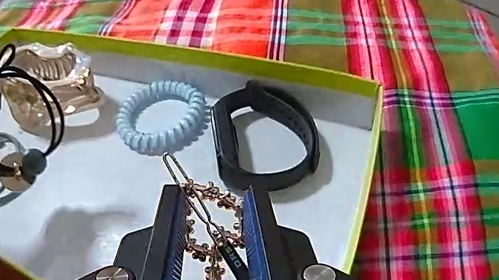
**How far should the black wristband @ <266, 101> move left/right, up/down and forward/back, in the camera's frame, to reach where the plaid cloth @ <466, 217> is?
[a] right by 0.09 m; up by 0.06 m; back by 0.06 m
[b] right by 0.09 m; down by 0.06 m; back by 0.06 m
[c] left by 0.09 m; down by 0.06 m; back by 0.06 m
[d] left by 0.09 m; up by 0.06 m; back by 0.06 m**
[b]

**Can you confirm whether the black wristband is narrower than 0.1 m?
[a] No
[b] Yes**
[b]

